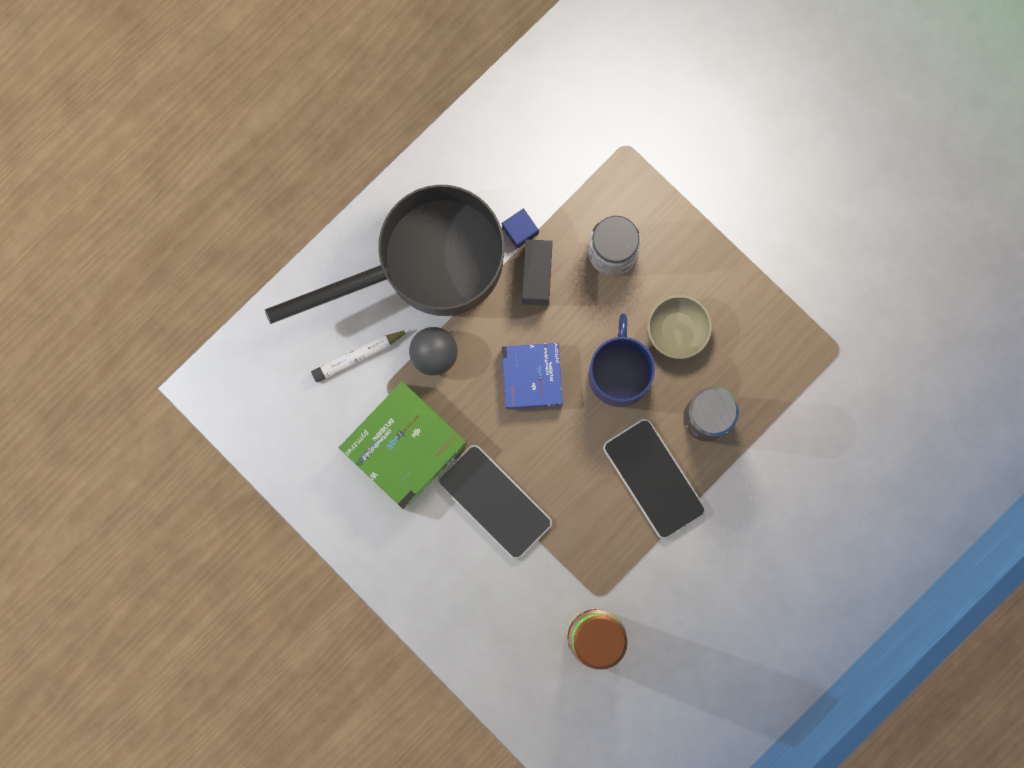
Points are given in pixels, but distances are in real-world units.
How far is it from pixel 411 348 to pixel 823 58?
0.71 m

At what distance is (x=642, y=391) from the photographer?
3078 mm

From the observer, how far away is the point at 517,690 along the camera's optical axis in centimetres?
304.9

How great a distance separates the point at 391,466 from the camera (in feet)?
9.93

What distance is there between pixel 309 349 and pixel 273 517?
0.85 meters

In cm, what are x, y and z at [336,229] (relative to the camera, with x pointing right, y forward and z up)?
(-24.4, 310.9, 21.5)

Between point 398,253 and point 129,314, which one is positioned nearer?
point 398,253

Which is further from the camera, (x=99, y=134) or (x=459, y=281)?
(x=99, y=134)

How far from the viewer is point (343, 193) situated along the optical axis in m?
3.93

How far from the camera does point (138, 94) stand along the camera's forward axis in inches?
155.67

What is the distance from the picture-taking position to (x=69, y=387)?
12.823 ft

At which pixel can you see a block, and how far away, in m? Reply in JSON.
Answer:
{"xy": [520, 228], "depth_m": 3.066}

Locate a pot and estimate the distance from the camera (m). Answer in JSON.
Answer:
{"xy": [426, 255], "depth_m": 3.098}

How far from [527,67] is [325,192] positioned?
2.910ft

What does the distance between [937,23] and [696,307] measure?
0.53 metres

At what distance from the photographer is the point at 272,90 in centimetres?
395.2

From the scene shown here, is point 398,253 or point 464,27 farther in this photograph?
point 464,27

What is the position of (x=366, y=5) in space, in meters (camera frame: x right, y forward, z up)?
(-0.258, 3.964, 0.671)

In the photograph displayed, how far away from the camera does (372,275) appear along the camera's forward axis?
3.00 m
